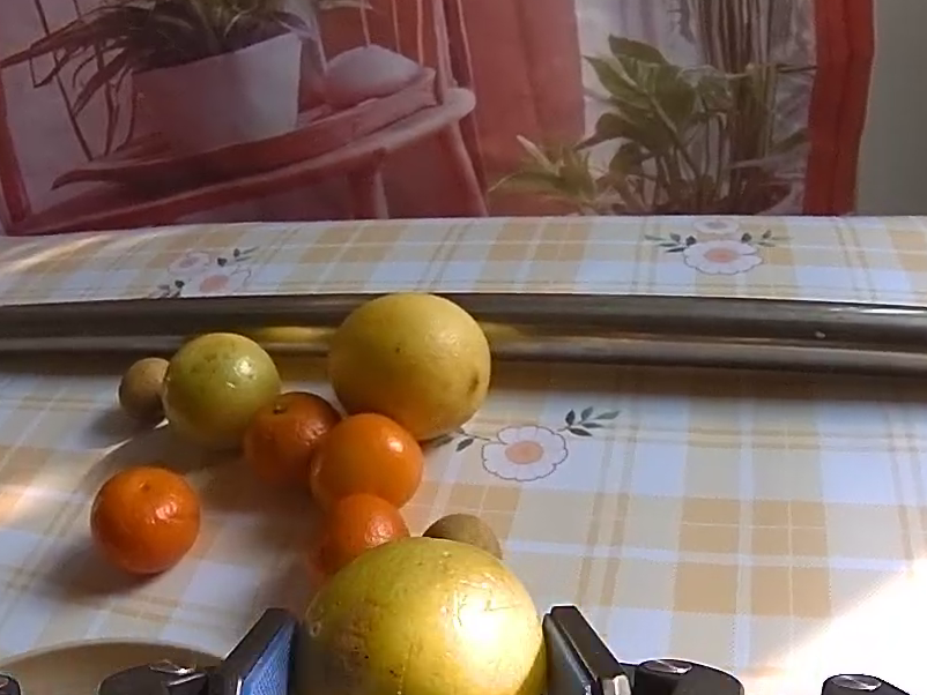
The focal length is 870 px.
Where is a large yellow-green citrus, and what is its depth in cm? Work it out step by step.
Position in the image: (422, 664)
Endpoints: (297, 662), (544, 662)
Apparent size = 544 - 297 = 247 px
True size: about 3.7 cm
Depth = focal length * true size / apparent size = 870 * 3.7 / 247 = 13.0 cm
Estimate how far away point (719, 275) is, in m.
0.388
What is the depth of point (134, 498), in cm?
28.6
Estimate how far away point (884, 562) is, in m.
0.244
